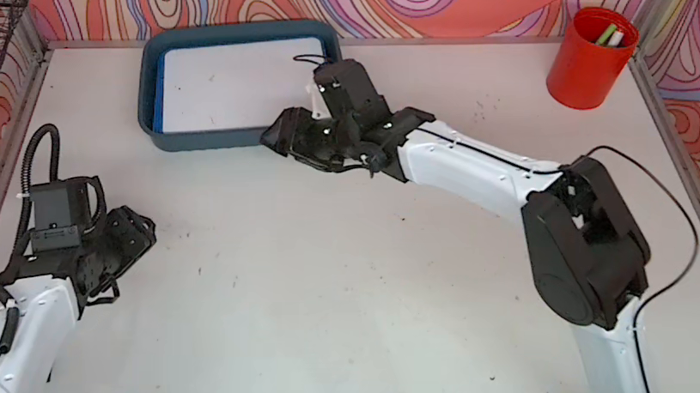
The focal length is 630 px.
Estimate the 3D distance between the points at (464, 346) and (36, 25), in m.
0.949
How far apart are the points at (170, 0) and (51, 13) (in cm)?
23.3
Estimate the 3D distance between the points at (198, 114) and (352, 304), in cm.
40.1
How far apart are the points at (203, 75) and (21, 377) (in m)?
0.691
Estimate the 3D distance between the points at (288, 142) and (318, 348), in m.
0.290
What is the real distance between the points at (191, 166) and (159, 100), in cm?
12.7
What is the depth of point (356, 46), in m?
1.250
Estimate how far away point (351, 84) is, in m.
0.752
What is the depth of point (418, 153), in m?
0.677
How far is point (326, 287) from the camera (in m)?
0.912
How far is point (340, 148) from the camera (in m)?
0.812
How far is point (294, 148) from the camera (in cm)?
83.4
